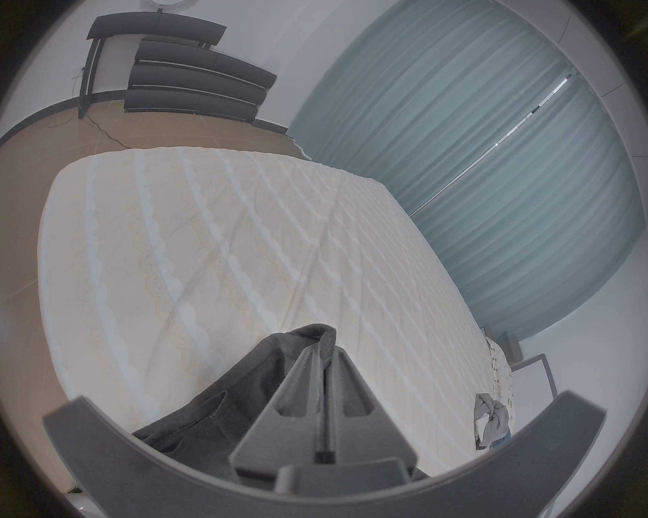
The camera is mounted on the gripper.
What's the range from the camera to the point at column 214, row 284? 18.2cm.
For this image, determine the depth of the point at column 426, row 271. 71.2cm.
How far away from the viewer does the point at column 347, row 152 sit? 150.3cm.
